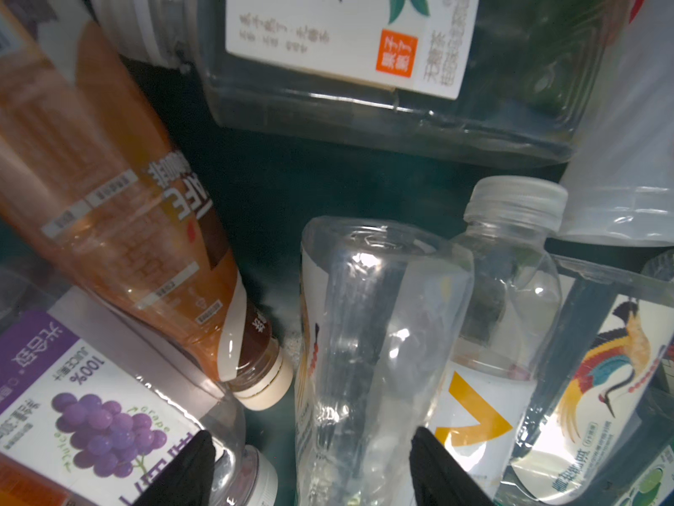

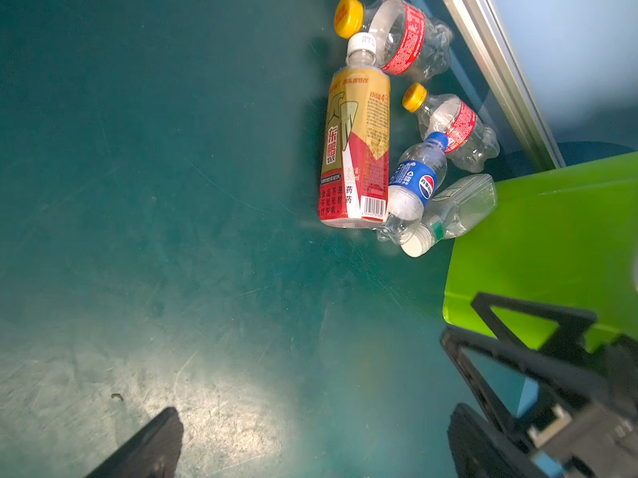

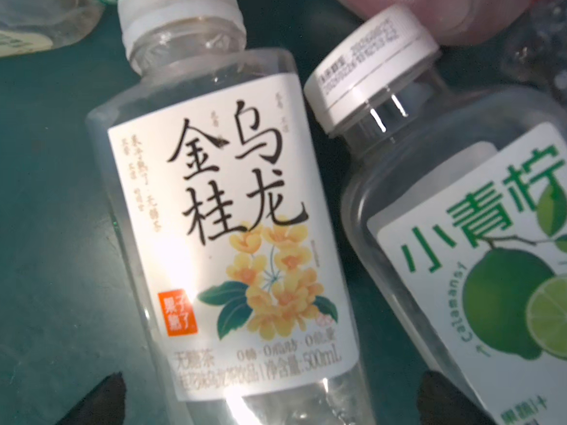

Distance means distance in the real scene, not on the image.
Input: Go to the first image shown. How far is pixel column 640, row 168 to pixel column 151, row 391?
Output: About 23.2 centimetres apart.
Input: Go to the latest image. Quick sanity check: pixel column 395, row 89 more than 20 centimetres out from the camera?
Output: no
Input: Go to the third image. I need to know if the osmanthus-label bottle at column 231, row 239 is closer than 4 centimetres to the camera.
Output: no
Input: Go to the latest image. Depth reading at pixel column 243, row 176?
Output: Roughly 8.6 centimetres from the viewpoint.
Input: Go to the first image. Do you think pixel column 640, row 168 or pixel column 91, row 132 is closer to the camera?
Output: It's pixel column 91, row 132.
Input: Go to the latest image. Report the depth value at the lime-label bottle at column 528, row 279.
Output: It's roughly 9.1 centimetres from the lens.
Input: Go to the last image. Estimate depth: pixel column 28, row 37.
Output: It's 10.7 centimetres away.
